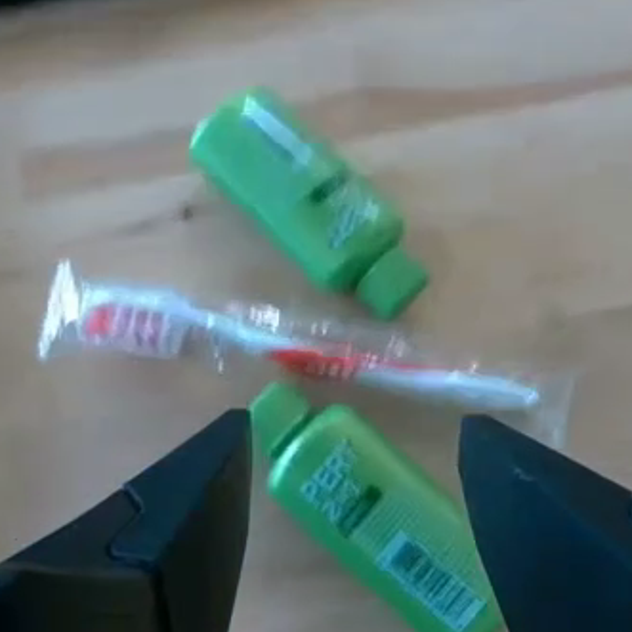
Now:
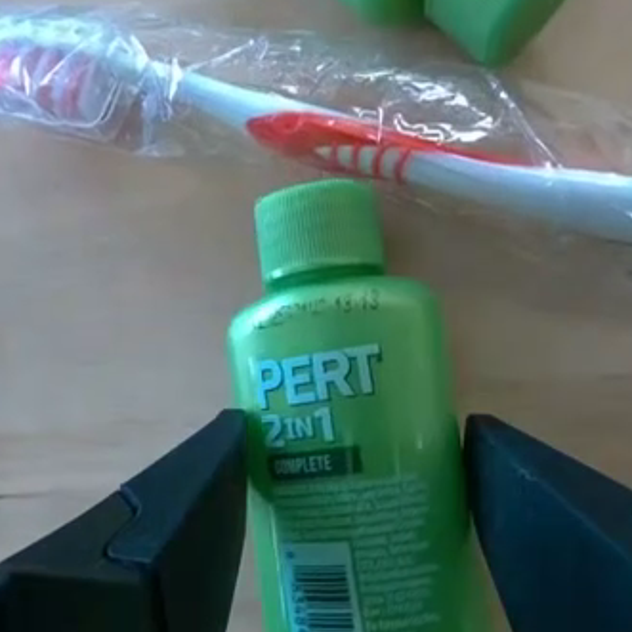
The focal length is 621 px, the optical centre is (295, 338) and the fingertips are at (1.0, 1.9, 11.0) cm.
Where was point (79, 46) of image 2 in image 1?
[159, 311]
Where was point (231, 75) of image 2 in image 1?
[252, 327]
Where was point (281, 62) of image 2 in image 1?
[279, 319]
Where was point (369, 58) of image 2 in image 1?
[327, 317]
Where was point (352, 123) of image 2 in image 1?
[322, 351]
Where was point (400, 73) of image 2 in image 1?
[345, 326]
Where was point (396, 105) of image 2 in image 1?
[346, 343]
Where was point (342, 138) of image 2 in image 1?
[320, 360]
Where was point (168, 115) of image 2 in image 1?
[214, 349]
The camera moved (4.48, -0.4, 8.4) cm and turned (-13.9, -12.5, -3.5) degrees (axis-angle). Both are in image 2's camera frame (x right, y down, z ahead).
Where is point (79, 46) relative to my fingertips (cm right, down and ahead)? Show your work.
In image 1: (159, 311)
Lens distortion: small
With the camera's turn undone = (159, 311) rotated by (13.9, 12.5, 3.5) degrees = (301, 153)
Shift in x = 301 - 79 = 222 px
Pixels from centre = 301 - 295 = 6 px
Depth = (focal length × move right - pixels from centre × move ahead) / shift = (621 × 4.48 - 6 × 8.4) / 222 = (2782.08 - 50.4) / 222 = 2731.68 / 222 = 12.3 cm
Right of the camera = (x - centre x) × depth / focal length = (79 - 295) × 12.3 / 621 = -4.3 cm
Down from the camera = (y - centre y) × depth / focal length = (46 - 338) × 12.3 / 621 = -5.8 cm
Offset = (right, down, depth) - fingertips = (-4.3, -5.8, 12.3) - (1.0, 1.9, 11.0) = (-5.3, -7.7, 1.3) cm
Would the fingertips close on that exact spot? no
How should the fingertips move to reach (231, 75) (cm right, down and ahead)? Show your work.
In image 1: (252, 327)
Lens distortion: small
With the camera's turn undone = (252, 327) rotated by (13.9, 12.5, 3.5) degrees = (395, 173)
Shift in x = 395 - 231 = 164 px
Pixels from centre = 395 - 295 = 100 px
Depth = (focal length × move right - pixels from centre × move ahead) / shift = (621 × 4.48 - 100 × 8.4) / 164 = (2782.08 - 840) / 164 = 1942.08 / 164 = 11.8 cm
Right of the camera = (x - centre x) × depth / focal length = (231 - 295) × 11.8 / 621 = -1.2 cm
Down from the camera = (y - centre y) × depth / focal length = (75 - 338) × 11.8 / 621 = -5.0 cm
Offset = (right, down, depth) - fingertips = (-1.2, -5.0, 11.8) - (1.0, 1.9, 11.0) = (-2.2, -6.9, 0.8) cm
Would the fingertips close on that exact spot? no
